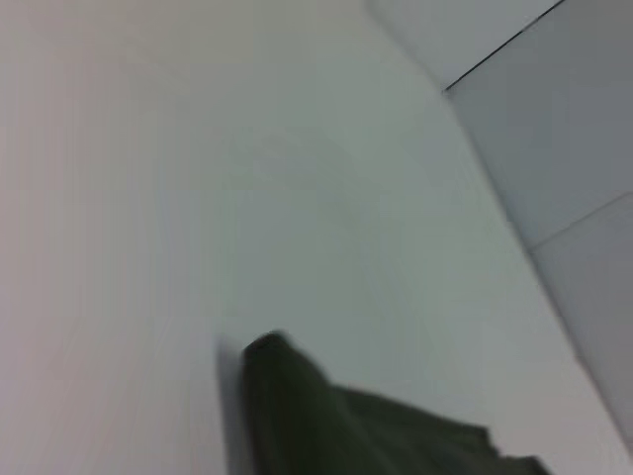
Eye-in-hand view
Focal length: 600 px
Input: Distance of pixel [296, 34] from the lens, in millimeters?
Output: 603
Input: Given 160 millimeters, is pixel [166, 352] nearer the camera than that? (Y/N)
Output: N
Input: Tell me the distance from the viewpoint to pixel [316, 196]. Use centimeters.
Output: 44
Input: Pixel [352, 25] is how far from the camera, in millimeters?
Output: 818
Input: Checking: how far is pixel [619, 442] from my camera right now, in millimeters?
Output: 748
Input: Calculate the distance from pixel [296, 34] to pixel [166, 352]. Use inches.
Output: 17
